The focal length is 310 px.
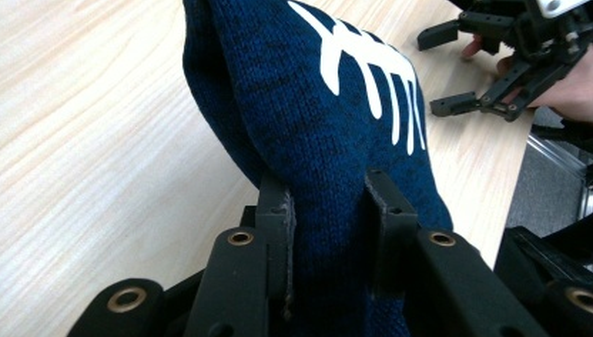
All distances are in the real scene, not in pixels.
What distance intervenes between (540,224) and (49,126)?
1.50 m

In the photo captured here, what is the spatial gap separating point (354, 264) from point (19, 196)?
22.9cm

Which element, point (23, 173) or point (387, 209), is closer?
point (387, 209)

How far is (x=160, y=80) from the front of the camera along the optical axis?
254 millimetres

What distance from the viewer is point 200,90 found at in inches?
3.93

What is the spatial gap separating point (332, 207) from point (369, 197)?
1.1 cm

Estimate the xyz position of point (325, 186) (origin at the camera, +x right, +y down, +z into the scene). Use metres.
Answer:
(0.008, 0.005, 0.083)

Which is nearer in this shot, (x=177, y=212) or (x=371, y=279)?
(x=371, y=279)

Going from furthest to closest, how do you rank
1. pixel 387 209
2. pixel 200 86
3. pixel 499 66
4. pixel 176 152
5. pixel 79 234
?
1. pixel 499 66
2. pixel 176 152
3. pixel 79 234
4. pixel 200 86
5. pixel 387 209

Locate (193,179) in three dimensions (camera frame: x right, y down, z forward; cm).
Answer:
(-7.8, 0.8, 23.3)

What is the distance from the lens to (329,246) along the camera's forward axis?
0.08 metres

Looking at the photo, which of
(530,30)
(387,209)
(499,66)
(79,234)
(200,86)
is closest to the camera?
(387,209)

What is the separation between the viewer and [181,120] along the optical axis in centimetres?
24.6

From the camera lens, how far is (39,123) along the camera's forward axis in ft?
0.72

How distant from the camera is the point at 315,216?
84 millimetres

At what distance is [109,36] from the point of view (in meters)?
0.26

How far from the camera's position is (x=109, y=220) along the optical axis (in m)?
0.21

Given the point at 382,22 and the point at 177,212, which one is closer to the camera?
the point at 177,212

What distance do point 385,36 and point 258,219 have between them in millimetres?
326

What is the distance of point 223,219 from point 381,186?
16.4 cm

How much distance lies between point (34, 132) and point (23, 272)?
0.10m

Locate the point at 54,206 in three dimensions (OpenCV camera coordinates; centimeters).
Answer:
(-16.1, 2.5, 20.3)

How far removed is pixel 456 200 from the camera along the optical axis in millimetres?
291
